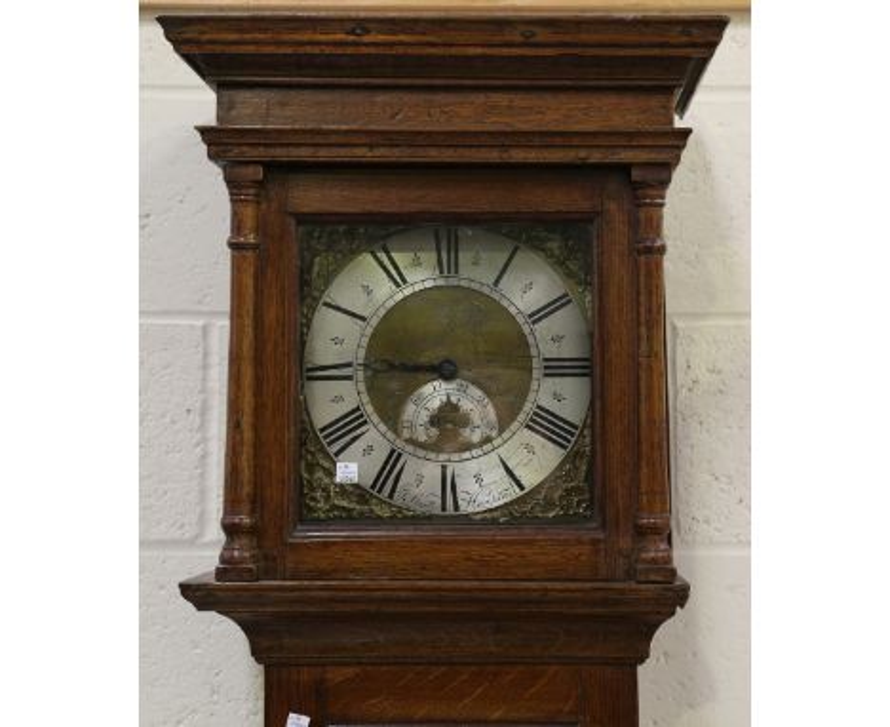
The depth of the clock hood cornice is 5.0 ft.
Of the wooden column seen at [240, 381] and the carved wooden trim seen at [442, 621], the one you would call bigger is the carved wooden trim.
Along its longest axis, the clock hood cornice measures 1.5 ft.
In camera coordinates, the hour hand has a depth of 5.2 ft.
